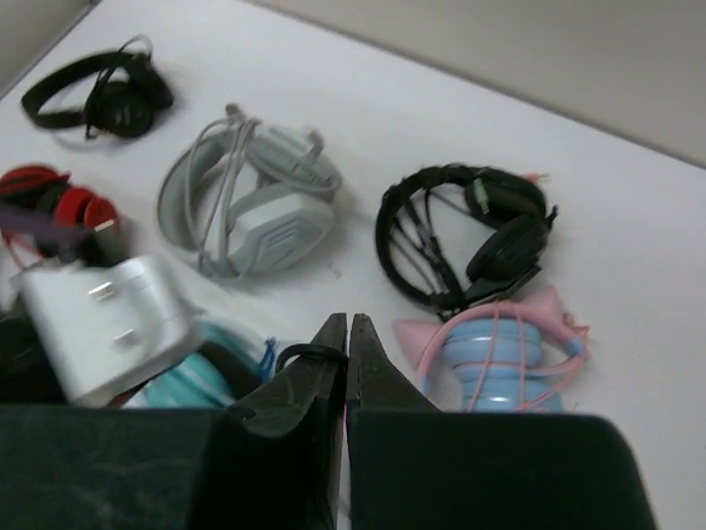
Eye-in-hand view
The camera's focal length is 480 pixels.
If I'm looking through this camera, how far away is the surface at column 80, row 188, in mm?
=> 521 millimetres
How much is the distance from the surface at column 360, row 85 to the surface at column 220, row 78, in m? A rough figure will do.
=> 0.19 metres
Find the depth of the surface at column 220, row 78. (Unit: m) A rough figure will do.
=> 0.66 metres
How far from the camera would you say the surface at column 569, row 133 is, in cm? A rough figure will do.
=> 57 centimetres
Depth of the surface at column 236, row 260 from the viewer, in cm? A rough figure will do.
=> 48 centimetres
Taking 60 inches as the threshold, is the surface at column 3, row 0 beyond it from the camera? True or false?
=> False
